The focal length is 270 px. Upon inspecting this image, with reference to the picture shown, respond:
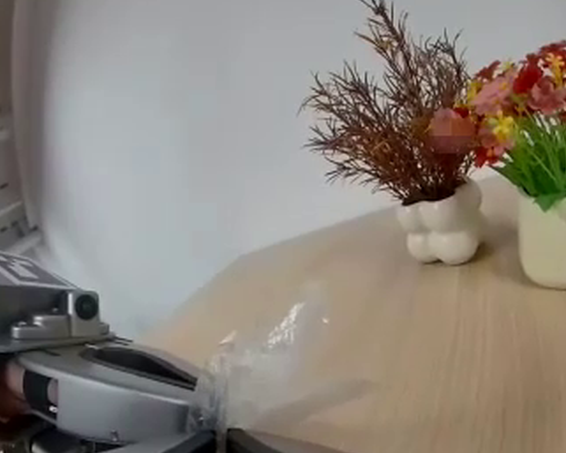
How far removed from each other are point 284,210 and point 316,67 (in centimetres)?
41.6

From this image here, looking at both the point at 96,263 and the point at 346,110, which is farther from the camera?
the point at 96,263

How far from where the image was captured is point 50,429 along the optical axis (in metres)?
0.081

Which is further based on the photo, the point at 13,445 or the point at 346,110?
the point at 346,110

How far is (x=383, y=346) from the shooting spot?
0.238 metres

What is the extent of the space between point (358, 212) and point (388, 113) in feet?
1.608

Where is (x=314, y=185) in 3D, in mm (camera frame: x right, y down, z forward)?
(91, -116, 794)

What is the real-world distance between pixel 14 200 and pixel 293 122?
4312 millimetres

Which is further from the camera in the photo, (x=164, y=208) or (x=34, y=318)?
(x=164, y=208)

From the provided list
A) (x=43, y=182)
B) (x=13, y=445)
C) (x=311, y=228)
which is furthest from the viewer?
(x=43, y=182)

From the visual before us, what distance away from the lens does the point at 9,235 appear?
336.2 centimetres

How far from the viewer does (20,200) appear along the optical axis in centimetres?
279.9

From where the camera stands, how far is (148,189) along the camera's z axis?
3.987 ft

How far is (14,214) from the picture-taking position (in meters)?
3.241

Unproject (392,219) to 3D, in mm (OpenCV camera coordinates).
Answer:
(233, -20, 581)

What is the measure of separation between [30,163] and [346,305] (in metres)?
3.378

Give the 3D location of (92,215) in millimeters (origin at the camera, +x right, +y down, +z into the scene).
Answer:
(-1440, -146, 1747)

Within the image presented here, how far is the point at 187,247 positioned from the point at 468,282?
1.176 meters

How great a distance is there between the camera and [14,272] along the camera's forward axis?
0.111 meters

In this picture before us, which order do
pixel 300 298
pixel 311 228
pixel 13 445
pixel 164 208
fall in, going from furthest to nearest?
pixel 164 208 > pixel 311 228 > pixel 300 298 > pixel 13 445

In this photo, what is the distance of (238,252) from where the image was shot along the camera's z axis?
1073 mm

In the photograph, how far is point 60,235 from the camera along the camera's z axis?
8.348 feet

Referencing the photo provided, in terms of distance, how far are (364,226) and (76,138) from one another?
1719 mm
